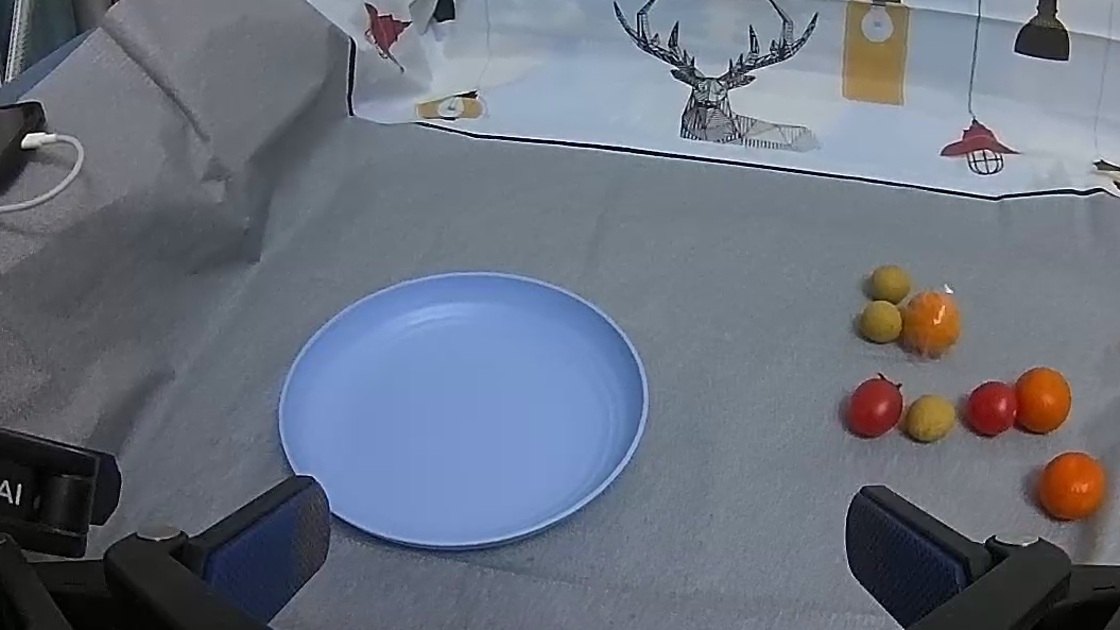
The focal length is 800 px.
If you swept your gaze across the photo from one side edge to the other, which edge, right or left, should you start from to reach the orange at [1041, 391] as late as possible?
Left.
Suppose a robot must pull the orange at [1041, 391], not push it, so it lines up with the image centre. Which side of the orange at [1041, 391] should the gripper hold, left or right?
Left.
